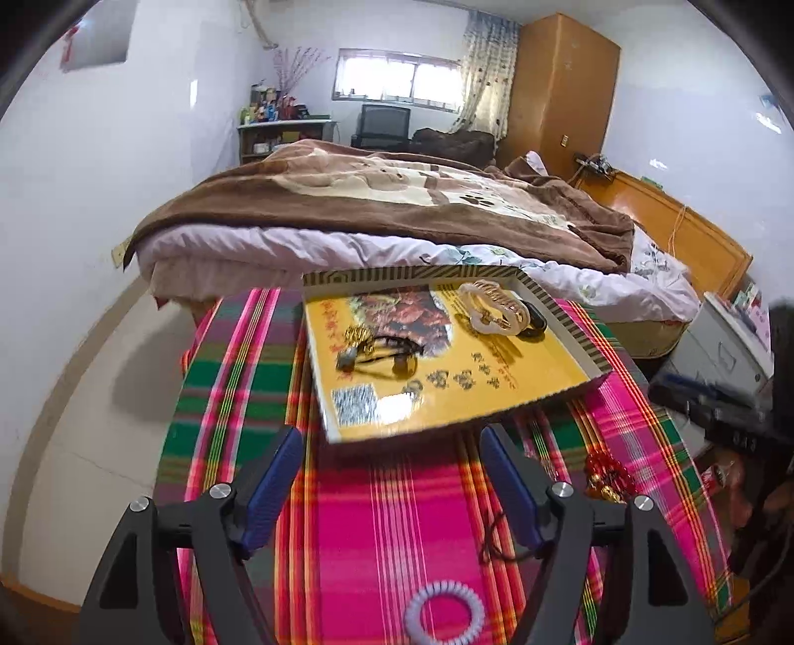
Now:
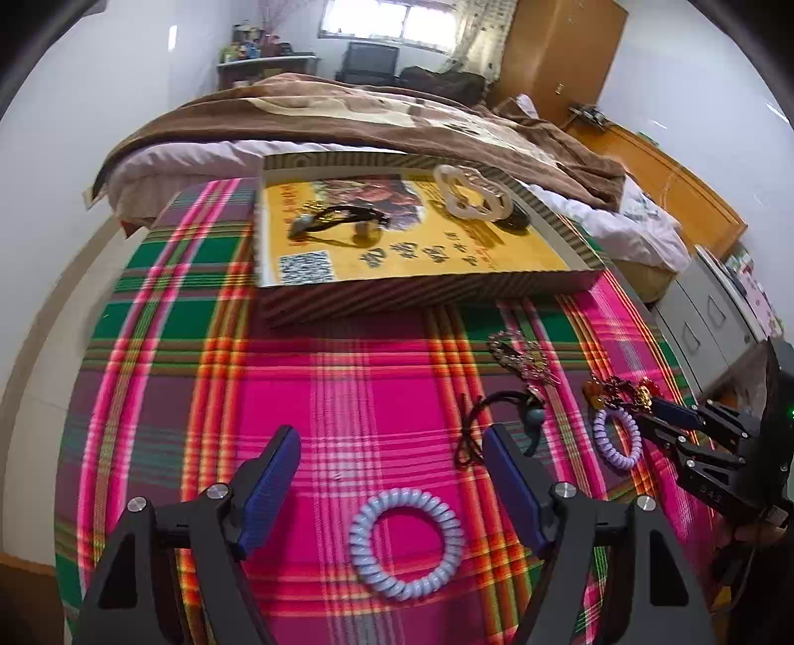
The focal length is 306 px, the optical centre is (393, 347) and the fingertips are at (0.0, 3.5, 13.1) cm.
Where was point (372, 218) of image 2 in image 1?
[409, 350]
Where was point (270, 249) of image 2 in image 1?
[322, 382]
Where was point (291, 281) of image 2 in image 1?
[346, 420]
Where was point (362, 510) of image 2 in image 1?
[413, 598]
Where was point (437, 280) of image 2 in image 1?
[469, 421]
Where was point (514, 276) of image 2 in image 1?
[532, 403]
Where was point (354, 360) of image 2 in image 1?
[403, 486]
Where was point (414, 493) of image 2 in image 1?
[450, 583]
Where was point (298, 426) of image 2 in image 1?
[364, 543]
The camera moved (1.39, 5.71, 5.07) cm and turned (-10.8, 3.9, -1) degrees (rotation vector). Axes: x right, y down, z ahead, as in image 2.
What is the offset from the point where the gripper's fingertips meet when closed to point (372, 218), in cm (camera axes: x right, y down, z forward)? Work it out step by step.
In image 1: (409, 350)
Lens distortion: too large to triangulate
Depth: about 24.1 cm
Right of the camera: about -1.8 cm
Down from the camera: about -10.9 cm
Offset = (right, down, depth) - fingertips = (-1.8, -10.9, 24.1) - (0.0, 3.5, 13.1) = (-1.8, -14.4, 11.0) cm
Between the fingers? no
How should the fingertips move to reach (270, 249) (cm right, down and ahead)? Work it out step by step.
In image 1: (322, 382)
Lens distortion: too large to triangulate
Depth: about 22.2 cm
Right of the camera: about -9.9 cm
Down from the camera: about -7.8 cm
Offset = (right, down, depth) - fingertips = (-9.9, -7.8, 22.2) - (0.0, 3.5, 13.1) = (-9.9, -11.3, 9.1) cm
Between the fingers? no
